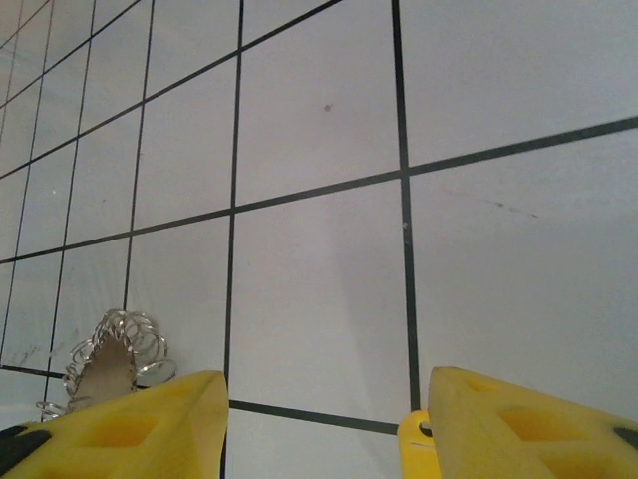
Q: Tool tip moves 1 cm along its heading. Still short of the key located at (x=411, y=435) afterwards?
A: Yep
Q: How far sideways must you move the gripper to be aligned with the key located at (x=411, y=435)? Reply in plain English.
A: Roughly 2.9 cm to the right for the key located at (x=411, y=435).
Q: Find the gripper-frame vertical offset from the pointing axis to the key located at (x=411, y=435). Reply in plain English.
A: Jog 4.6 cm down.
